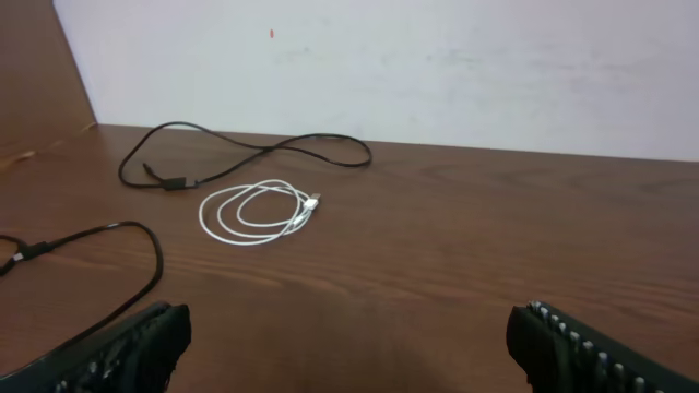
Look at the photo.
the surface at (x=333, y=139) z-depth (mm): 615
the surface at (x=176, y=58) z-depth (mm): 577
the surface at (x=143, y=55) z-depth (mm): 579
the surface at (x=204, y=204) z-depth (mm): 435
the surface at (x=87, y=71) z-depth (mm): 603
